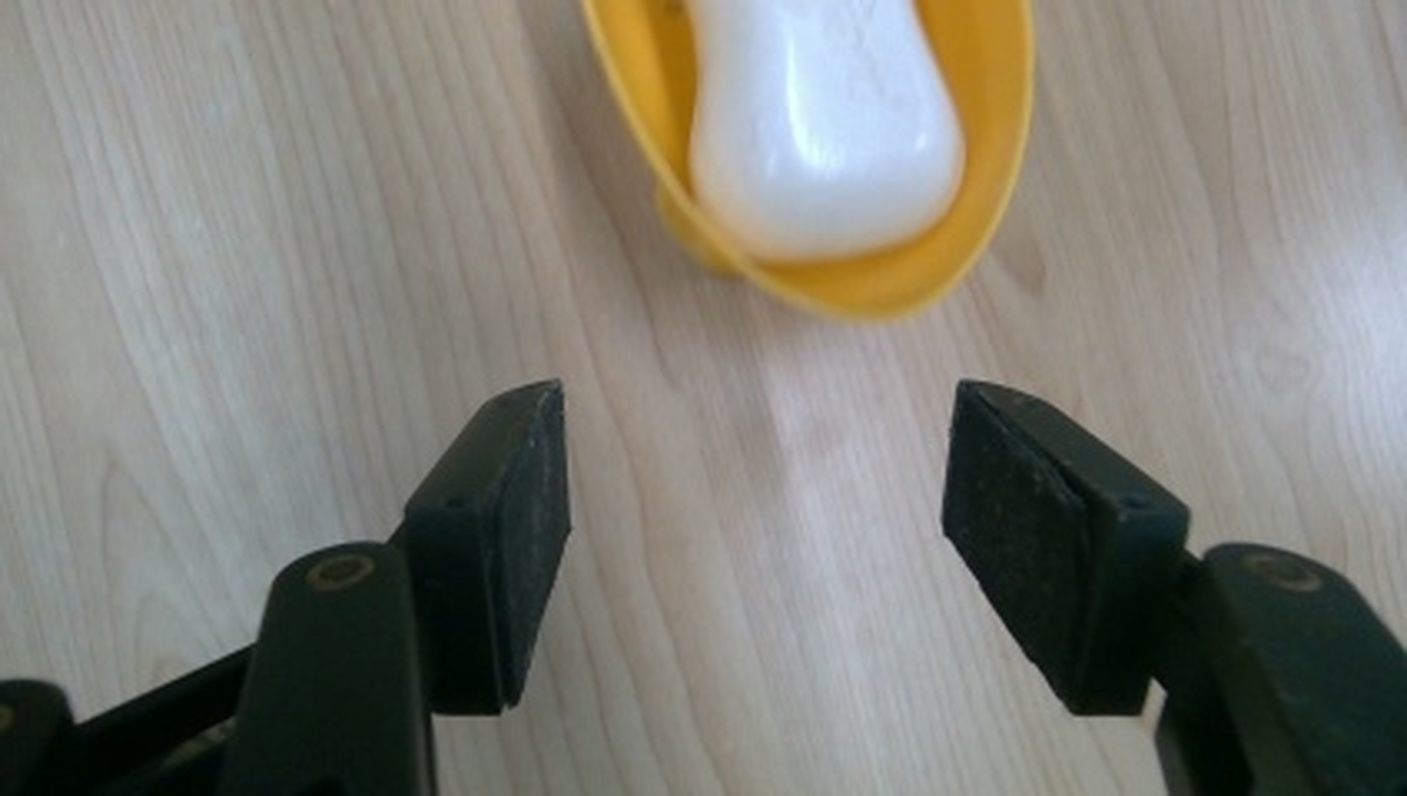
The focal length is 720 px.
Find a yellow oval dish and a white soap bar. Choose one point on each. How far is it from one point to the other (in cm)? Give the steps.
Yellow oval dish: pixel (877, 286), depth ≈ 13.2 cm
White soap bar: pixel (827, 154), depth ≈ 12.5 cm
Gap across the image ≈ 2.4 cm
Depth gap = 13.2 − 12.5 = 0.7 cm
Total distance = √(gap across the image² + depth gap²) = √(2.4² + 0.7²) = 2.5 cm
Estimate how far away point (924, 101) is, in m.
0.128
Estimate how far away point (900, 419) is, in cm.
17.7
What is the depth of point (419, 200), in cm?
16.8
